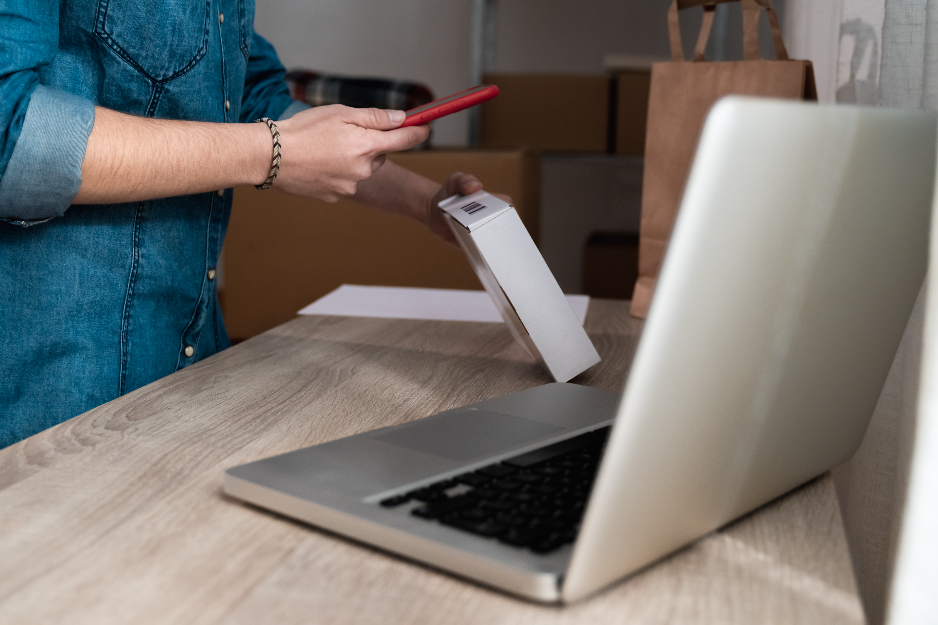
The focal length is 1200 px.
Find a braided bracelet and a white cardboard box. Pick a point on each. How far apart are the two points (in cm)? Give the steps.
Braided bracelet: pixel (276, 154), depth ≈ 97.4 cm
White cardboard box: pixel (520, 283), depth ≈ 96.5 cm
Gap across the image ≈ 22.4 cm
Depth gap = 97.4 - 96.5 = 0.9 cm
Straight-line distance = sqrt(gap across the image^2 + depth gap^2) = sqrt(22.4^2 + 0.9^2) = 22.4 cm
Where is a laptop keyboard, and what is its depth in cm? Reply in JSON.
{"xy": [519, 495], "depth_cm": 69.2}
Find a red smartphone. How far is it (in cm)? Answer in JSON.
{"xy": [449, 105], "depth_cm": 98.4}
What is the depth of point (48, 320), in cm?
101.5
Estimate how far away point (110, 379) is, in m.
1.045
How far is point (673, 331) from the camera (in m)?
0.598
